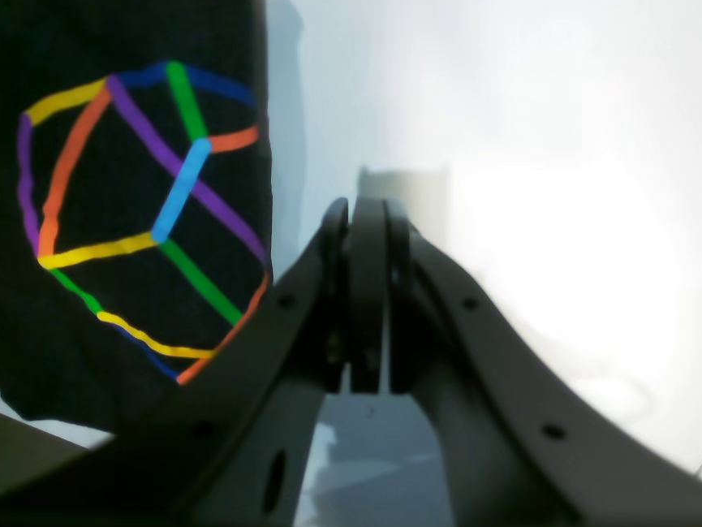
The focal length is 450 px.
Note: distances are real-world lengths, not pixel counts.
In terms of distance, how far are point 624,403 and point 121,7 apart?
0.240m

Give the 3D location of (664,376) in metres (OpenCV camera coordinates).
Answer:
(0.123, 0.044, 0.166)

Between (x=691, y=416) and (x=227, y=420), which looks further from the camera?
(x=691, y=416)

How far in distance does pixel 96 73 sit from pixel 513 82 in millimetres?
149

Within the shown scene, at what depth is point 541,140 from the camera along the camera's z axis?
15.2 cm

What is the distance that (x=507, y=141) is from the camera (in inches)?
6.10

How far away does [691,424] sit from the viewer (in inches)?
6.65

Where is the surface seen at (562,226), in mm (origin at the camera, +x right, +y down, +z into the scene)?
(78, -13, 159)

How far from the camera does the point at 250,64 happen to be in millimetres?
158

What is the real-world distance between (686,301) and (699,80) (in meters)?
0.076

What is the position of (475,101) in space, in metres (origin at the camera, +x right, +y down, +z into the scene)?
(0.043, -0.056, 0.154)

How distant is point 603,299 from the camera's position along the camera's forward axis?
0.535 ft

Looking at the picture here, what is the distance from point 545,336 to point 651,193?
0.212 feet

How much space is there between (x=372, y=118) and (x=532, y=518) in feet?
0.462

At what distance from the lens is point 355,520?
0.229 metres

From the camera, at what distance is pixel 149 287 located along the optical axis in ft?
0.603

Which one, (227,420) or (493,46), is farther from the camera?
(493,46)

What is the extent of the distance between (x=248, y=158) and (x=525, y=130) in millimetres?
99

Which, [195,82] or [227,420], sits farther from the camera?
[195,82]

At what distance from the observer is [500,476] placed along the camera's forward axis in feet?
0.194

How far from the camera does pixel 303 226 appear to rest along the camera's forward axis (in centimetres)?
18.3
